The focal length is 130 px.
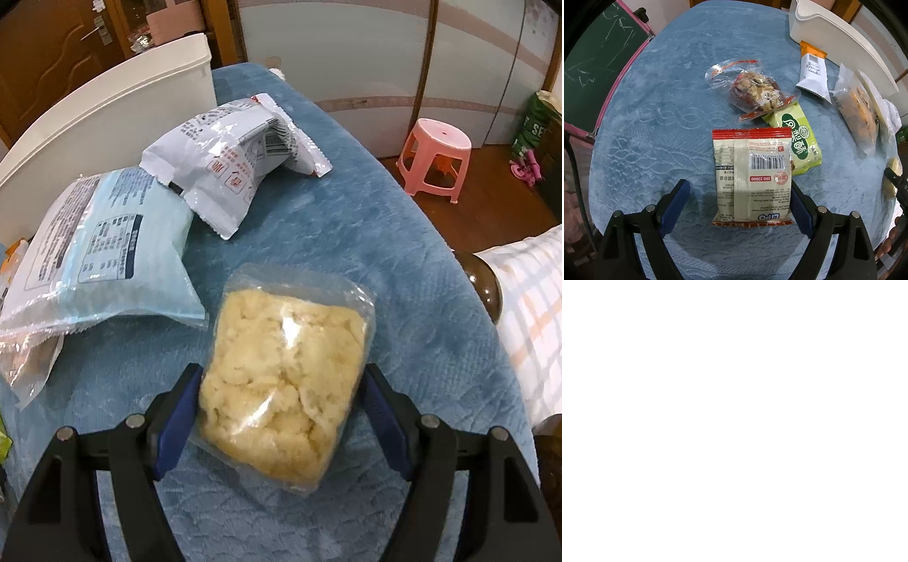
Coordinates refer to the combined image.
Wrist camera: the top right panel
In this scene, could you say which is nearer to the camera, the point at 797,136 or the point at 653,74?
the point at 797,136

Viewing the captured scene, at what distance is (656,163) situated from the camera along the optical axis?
11.2 cm

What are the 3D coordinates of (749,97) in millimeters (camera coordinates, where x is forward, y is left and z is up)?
(106, -12, 41)

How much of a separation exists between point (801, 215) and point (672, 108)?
15.2 cm

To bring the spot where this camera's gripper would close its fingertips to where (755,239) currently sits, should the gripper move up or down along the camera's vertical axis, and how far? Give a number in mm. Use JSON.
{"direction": "down", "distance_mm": 53}

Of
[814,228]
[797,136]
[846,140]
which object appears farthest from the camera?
[846,140]

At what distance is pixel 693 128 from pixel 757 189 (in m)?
0.081

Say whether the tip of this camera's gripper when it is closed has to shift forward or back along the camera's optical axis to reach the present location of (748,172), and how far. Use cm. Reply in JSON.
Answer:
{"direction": "back", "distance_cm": 4.1}

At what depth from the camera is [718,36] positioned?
15.9cm

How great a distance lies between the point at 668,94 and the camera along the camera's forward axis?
12.9cm

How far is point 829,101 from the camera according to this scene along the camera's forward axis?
125mm

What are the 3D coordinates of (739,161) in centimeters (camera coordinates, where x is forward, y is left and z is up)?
(9.2, -0.3, -1.1)

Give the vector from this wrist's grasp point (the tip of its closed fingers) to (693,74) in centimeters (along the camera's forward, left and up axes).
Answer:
(0.7, 5.1, 12.2)

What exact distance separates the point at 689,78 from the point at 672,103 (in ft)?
0.124

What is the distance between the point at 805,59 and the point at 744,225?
21.5 centimetres

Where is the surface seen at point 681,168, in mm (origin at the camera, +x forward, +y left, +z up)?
(113, 49, -20)

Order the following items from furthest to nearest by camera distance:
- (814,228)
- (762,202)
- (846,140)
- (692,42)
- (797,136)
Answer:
(692,42), (846,140), (797,136), (762,202), (814,228)

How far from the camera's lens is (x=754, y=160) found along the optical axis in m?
0.091

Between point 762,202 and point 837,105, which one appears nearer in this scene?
point 762,202

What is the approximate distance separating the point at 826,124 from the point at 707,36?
22.2 centimetres

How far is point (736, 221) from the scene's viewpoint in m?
0.087

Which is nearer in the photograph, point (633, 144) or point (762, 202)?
point (762, 202)

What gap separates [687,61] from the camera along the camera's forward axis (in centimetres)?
14.2

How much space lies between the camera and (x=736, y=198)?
0.287ft

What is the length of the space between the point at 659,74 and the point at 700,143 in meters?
0.116

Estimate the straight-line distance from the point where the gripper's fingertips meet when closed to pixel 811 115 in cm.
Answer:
11.5

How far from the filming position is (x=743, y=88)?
11.0cm
